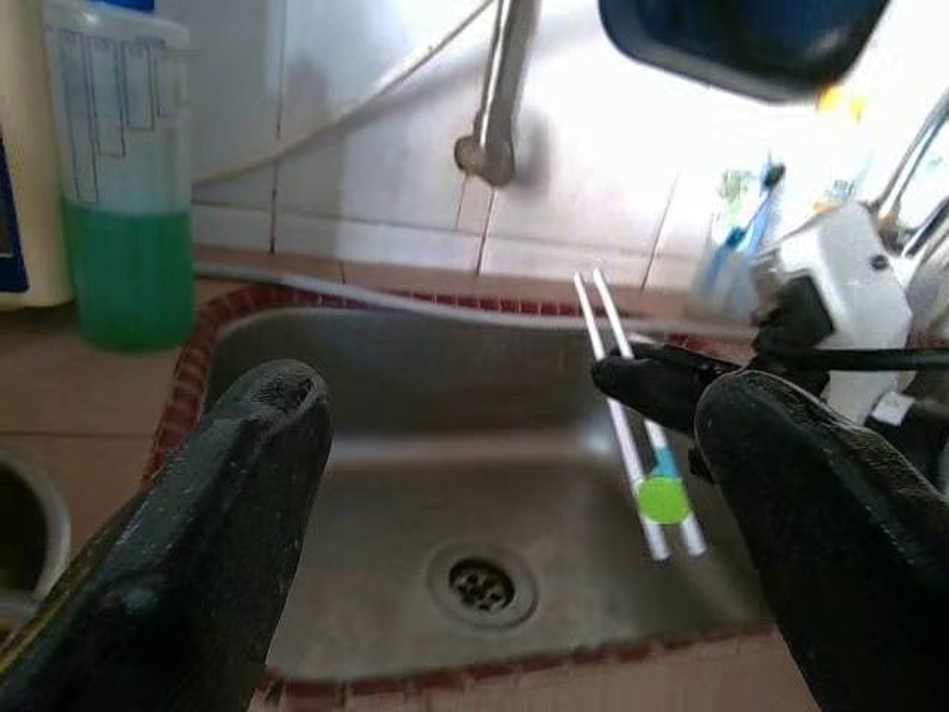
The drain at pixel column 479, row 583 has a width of 8 centimeters.
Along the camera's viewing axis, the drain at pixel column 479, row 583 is 45 centimeters out.
